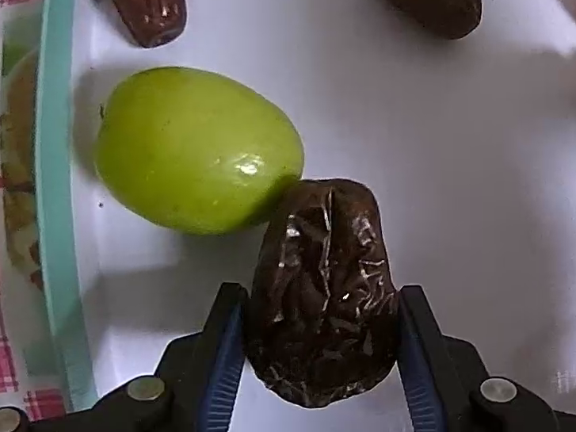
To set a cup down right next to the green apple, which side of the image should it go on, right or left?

left

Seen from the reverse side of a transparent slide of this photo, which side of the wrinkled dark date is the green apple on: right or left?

right

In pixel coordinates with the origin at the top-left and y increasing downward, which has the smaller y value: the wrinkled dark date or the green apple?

the green apple

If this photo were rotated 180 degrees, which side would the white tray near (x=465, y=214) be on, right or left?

left

